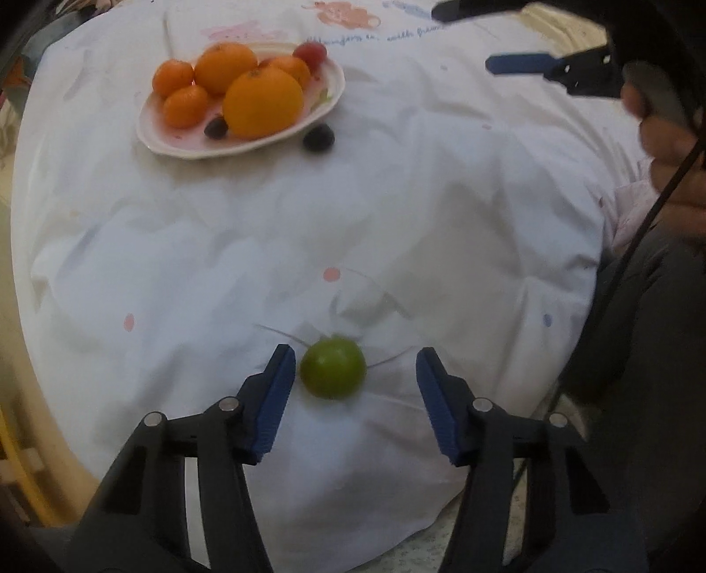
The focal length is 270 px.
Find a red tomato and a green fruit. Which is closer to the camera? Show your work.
Red tomato: pixel (310, 52), depth ≈ 18.5 cm
Green fruit: pixel (333, 368), depth ≈ 12.0 cm
Depths: 12.0 < 18.5
Answer: green fruit
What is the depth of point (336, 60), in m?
0.221
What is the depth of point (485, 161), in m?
0.192
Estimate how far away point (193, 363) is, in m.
0.121
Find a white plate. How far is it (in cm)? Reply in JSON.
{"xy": [177, 148], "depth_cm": 15.3}
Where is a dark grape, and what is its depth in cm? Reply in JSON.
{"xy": [216, 127], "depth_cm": 17.2}
